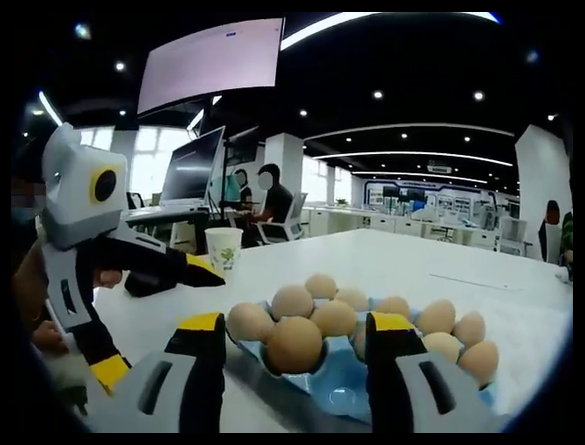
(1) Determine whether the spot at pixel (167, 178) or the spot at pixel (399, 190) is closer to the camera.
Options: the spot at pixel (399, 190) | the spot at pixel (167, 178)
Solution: the spot at pixel (167, 178)
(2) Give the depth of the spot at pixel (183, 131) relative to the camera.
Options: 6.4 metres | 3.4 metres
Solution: 3.4 metres
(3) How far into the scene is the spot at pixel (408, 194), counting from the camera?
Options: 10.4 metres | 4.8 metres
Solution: 4.8 metres
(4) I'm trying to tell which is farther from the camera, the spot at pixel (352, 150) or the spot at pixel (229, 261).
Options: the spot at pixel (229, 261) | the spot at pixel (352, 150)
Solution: the spot at pixel (352, 150)
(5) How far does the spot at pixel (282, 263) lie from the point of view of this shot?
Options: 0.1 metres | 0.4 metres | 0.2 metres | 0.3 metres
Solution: 0.4 metres
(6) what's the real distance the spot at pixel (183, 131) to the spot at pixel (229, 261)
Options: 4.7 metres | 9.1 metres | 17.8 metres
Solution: 4.7 metres
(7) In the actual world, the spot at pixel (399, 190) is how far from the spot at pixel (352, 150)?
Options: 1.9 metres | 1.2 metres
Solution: 1.9 metres
